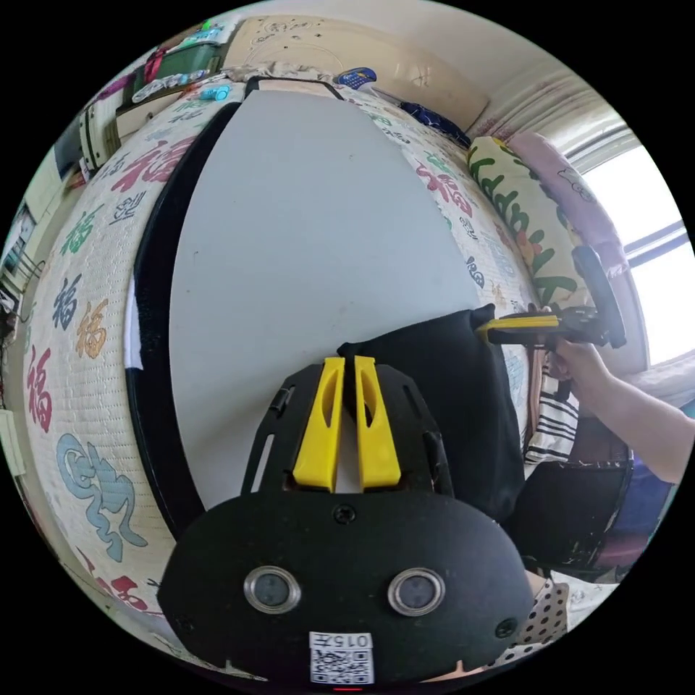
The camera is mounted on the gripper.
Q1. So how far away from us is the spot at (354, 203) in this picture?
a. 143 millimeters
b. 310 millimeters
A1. b

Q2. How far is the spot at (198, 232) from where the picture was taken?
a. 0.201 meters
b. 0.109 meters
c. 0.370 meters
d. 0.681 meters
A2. a

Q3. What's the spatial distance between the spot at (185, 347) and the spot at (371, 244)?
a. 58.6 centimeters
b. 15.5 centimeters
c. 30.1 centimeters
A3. c

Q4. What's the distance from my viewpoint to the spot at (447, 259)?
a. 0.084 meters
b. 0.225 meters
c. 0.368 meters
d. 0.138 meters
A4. c

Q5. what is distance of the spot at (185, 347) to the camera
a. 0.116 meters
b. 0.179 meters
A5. b

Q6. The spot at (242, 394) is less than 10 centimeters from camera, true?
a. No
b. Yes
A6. a

